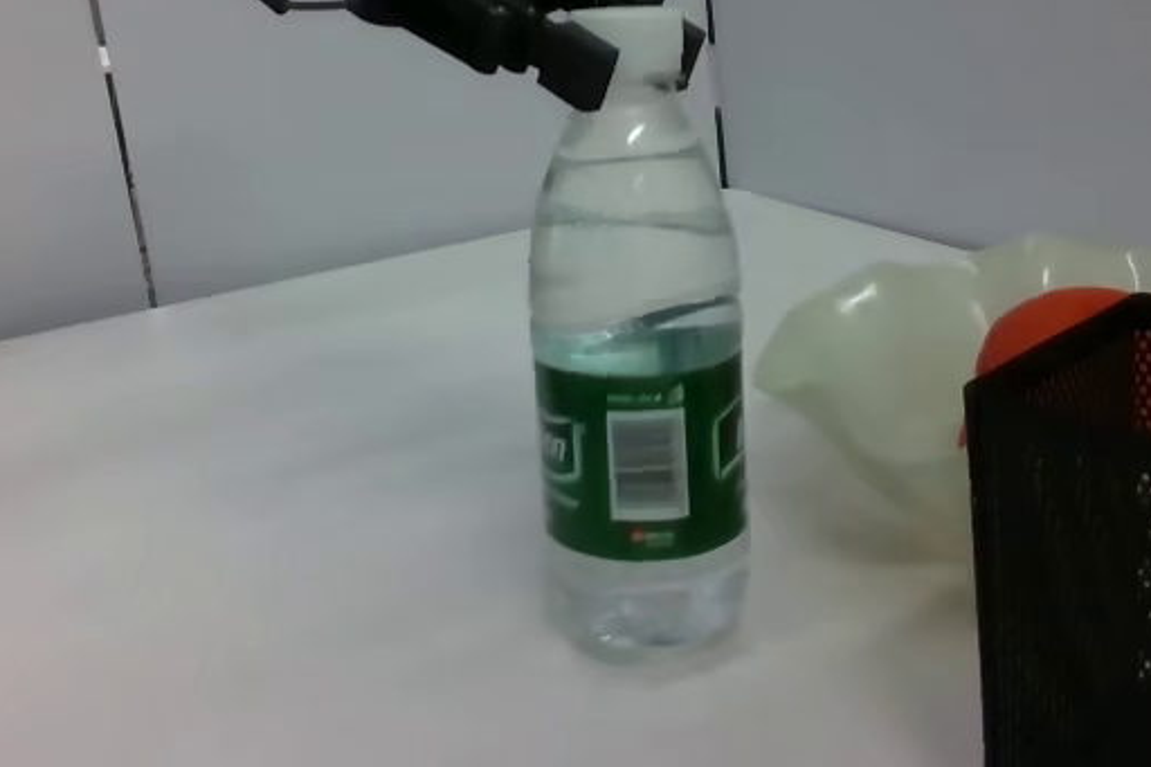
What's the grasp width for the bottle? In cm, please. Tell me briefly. Something like 5.8 centimeters.
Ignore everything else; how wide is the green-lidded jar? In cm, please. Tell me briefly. I can't answer that: there isn't a green-lidded jar in the photo.
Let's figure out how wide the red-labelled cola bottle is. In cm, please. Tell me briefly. I can't find the red-labelled cola bottle in this picture.
